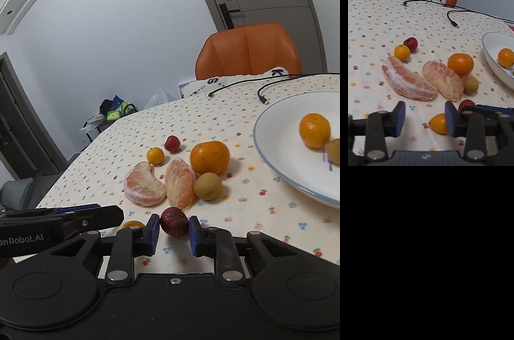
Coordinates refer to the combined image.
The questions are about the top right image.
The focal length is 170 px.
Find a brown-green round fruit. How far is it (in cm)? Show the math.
Pixel: (470, 85)
Opposite edges: (470, 75), (472, 95)
Size in pixels = √((472 − 470)² + (95 − 75)²) = 20 px
Physical size ≈ 2.9 cm
Depth = focal length × physical size ÷ size in pixels = 170 × 2.9 ÷ 20 = 24.6 cm
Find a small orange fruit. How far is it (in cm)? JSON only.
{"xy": [438, 123], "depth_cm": 17.7}
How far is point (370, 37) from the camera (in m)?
0.294
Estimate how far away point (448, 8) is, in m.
0.547
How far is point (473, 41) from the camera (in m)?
0.391
